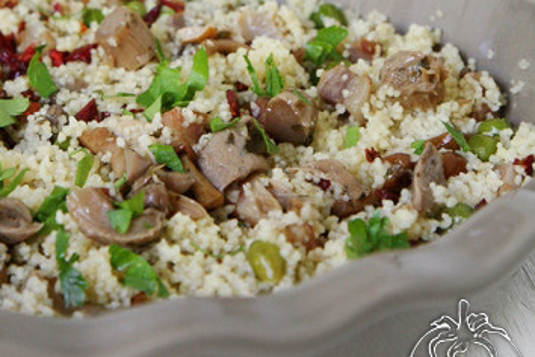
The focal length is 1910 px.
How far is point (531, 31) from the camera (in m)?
0.660
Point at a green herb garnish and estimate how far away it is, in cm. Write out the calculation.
Location: (68, 273)
Edge pixels: (59, 227), (76, 306)
Size in the image = sqrt((76 - 59)^2 + (306 - 227)^2) = 81 px
Physical size: about 2.3 cm
Depth = focal length * physical size / size in the image = 1910 * 2.3 / 81 = 54.2 cm
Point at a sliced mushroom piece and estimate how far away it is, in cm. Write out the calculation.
Location: (100, 224)
Edge pixels: (68, 203), (157, 235)
Size in the image = sqrt((157 - 68)^2 + (235 - 203)^2) = 95 px
Physical size: about 2.8 cm
Depth = focal length * physical size / size in the image = 1910 * 2.8 / 95 = 56.3 cm
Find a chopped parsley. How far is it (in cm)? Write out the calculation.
Location: (174, 85)
Edge pixels: (142, 108), (207, 61)
Size in the image = sqrt((207 - 142)^2 + (108 - 61)^2) = 80 px
Physical size: about 2.7 cm
Depth = focal length * physical size / size in the image = 1910 * 2.7 / 80 = 64.5 cm
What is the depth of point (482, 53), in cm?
67.8
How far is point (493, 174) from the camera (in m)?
0.604
